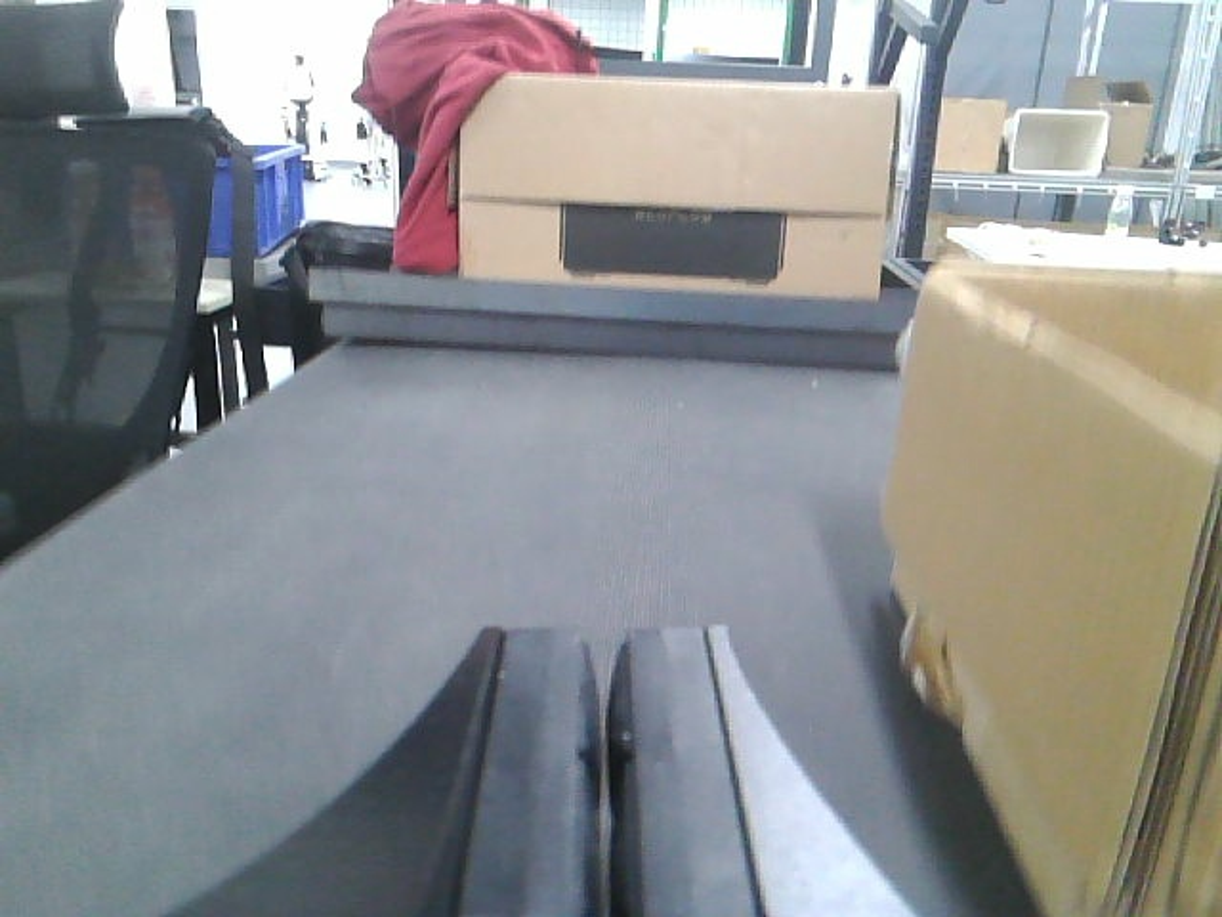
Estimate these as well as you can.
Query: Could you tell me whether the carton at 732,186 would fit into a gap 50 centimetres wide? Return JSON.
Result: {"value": true}
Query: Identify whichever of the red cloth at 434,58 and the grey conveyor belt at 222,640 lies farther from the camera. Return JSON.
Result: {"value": "red cloth"}
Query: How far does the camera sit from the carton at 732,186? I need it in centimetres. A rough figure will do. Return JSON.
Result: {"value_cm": 98}
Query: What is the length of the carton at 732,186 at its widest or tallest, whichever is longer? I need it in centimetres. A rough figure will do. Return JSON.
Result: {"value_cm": 45}
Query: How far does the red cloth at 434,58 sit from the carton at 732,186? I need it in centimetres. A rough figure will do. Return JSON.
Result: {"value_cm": 34}
